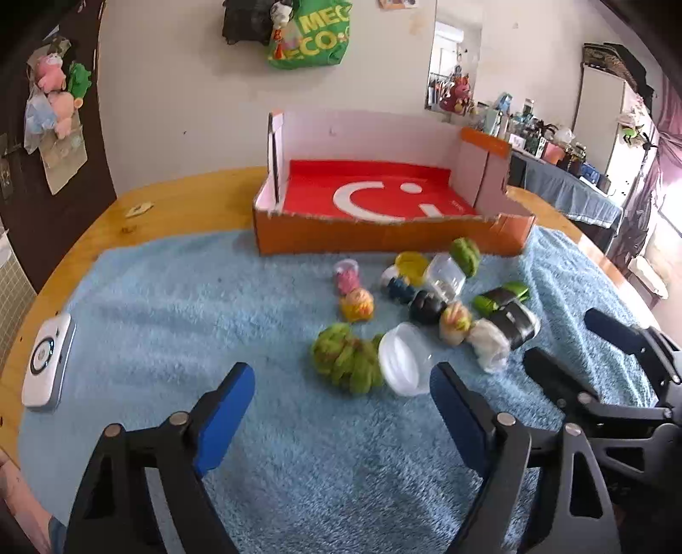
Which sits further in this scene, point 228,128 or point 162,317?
point 228,128

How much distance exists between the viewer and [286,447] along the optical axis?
4.41 inches

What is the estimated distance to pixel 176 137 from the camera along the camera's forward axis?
935mm

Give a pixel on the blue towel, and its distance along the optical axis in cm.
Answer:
(192, 298), 17.9 cm

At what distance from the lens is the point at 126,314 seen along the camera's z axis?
0.161 meters

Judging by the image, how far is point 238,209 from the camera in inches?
11.71

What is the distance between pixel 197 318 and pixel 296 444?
111 millimetres

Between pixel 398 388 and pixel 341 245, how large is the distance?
0.427ft

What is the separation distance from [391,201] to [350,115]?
147 mm

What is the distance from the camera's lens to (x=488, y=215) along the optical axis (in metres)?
0.294

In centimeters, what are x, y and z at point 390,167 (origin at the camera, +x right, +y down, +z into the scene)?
(7.5, -19.8, 36.3)

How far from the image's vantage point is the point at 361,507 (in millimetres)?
92

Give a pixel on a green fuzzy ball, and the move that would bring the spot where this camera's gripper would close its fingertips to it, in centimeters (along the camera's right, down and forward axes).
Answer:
(341, 358), offset (0.0, -0.3, -0.2)

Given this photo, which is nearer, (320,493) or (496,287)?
(320,493)

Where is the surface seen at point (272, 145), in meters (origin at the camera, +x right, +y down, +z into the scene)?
(-0.075, -0.162, 0.241)

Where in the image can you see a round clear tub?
(403, 362)

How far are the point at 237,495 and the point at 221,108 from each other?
137.3cm

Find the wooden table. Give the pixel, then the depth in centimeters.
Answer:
[179,200], 32.6 centimeters

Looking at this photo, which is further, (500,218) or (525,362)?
(500,218)

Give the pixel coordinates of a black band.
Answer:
(516, 324)

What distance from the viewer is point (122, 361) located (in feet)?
0.434

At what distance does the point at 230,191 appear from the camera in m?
0.340

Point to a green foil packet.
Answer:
[498,296]
